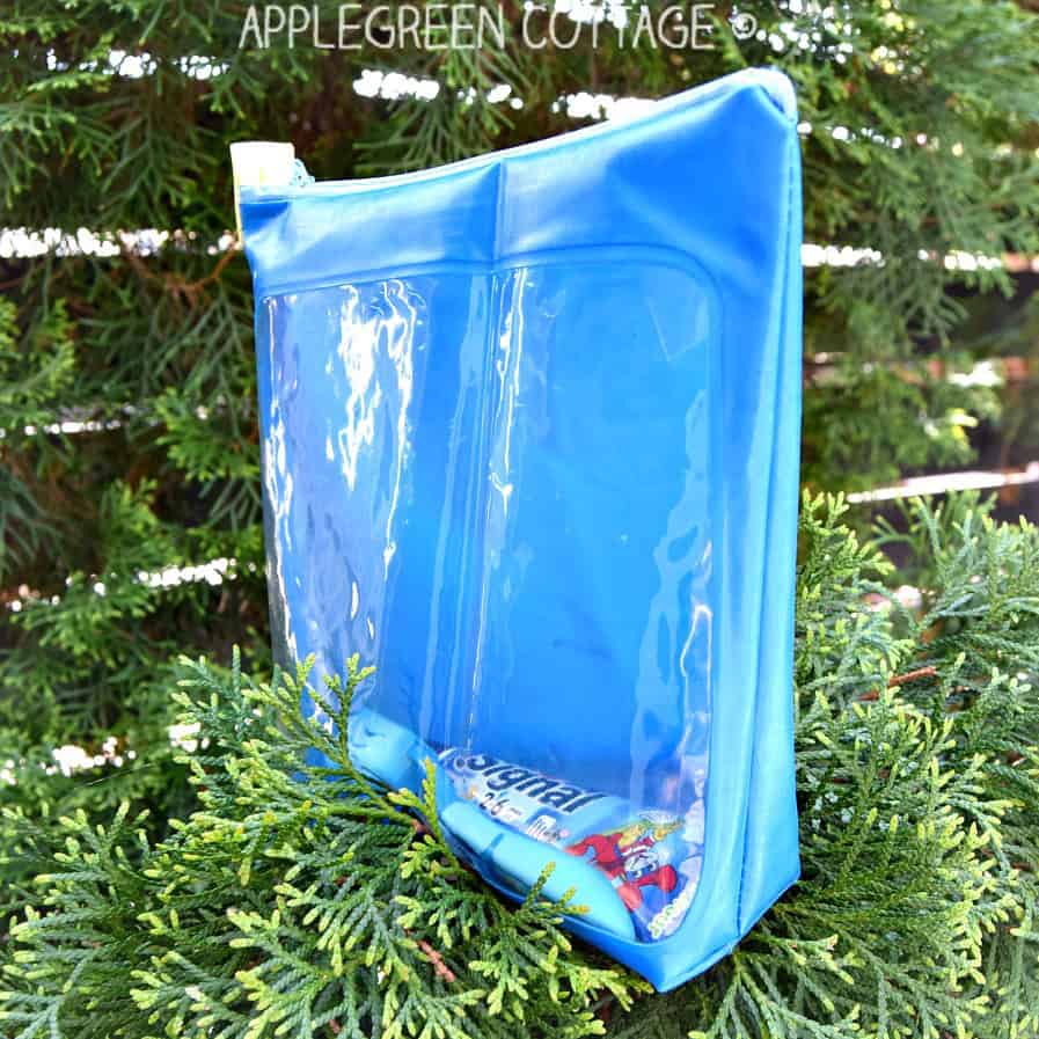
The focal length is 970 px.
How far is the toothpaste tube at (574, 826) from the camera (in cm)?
35.0
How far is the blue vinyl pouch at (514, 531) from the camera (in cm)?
34.4
